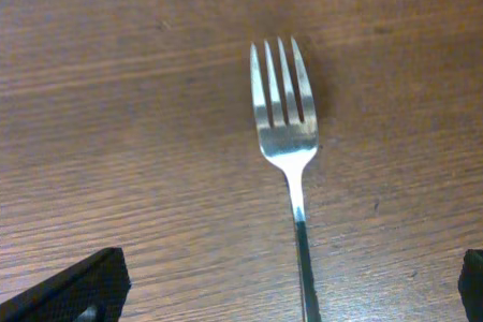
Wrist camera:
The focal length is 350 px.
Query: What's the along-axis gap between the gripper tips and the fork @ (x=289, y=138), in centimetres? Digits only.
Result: 6.5
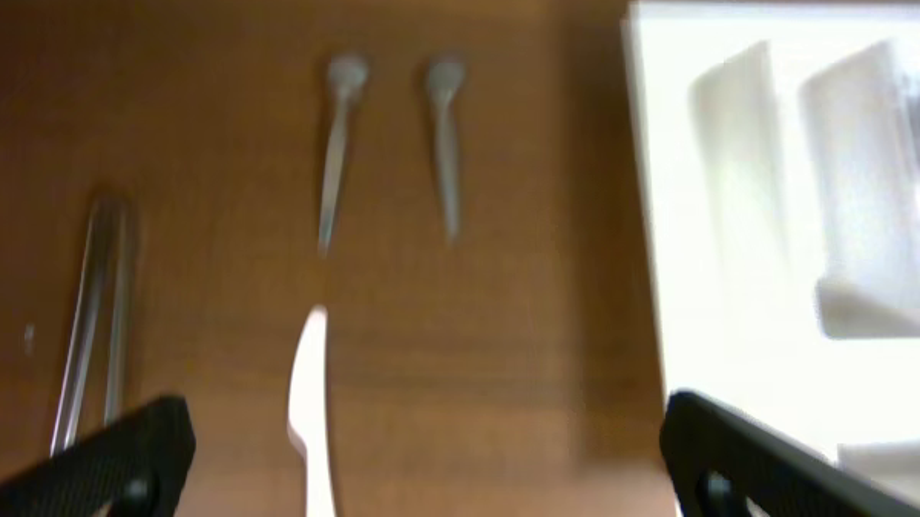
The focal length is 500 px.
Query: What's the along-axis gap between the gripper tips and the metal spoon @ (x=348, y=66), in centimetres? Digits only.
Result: 29.4
